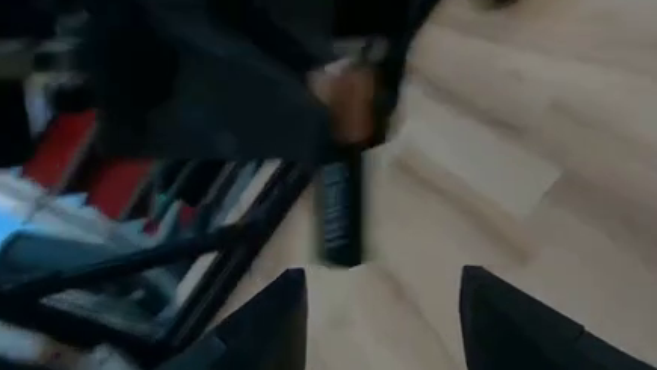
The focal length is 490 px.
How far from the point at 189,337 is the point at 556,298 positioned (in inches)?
20.04

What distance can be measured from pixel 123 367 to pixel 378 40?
1.839ft

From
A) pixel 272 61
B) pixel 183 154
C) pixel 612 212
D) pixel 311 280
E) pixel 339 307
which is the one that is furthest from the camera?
pixel 311 280

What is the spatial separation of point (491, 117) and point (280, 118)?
0.311 m

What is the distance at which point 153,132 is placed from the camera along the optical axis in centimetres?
14.9

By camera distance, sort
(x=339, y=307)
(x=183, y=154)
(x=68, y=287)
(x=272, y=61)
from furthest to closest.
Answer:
(x=68, y=287) > (x=339, y=307) > (x=183, y=154) > (x=272, y=61)

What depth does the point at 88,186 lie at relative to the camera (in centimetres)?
246.6

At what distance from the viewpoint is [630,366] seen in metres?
0.062

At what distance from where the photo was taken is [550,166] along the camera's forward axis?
0.322 metres

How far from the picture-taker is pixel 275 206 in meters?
0.608

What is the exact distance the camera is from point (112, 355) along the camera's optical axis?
606 millimetres

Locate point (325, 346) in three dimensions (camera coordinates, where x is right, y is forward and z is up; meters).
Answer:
(-0.003, 0.420, -0.139)

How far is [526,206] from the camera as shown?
12.65 inches

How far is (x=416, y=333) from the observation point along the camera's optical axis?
345 millimetres

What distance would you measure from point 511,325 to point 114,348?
64.5 centimetres

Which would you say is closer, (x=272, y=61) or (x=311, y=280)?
(x=272, y=61)

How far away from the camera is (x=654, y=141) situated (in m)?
0.272

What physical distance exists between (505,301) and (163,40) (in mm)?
112

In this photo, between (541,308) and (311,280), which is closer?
(541,308)

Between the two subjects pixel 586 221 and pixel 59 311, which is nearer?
pixel 586 221

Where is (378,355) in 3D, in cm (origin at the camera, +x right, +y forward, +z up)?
(3.7, 36.3, -12.7)

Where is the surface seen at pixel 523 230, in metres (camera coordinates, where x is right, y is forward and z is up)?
(0.125, 0.314, -0.029)

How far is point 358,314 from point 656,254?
0.741ft
